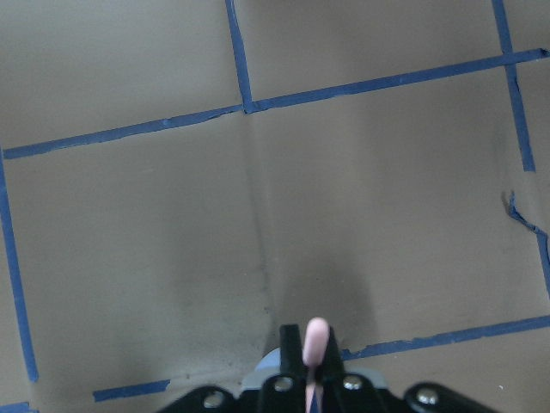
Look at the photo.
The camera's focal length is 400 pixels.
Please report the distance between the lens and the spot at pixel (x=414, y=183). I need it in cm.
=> ~36.1 cm
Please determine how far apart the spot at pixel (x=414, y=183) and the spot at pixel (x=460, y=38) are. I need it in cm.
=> ~14.0 cm
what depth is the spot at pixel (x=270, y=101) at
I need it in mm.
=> ~368 mm
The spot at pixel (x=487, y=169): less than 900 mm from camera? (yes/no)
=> Yes
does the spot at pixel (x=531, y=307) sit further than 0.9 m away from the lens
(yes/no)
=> No
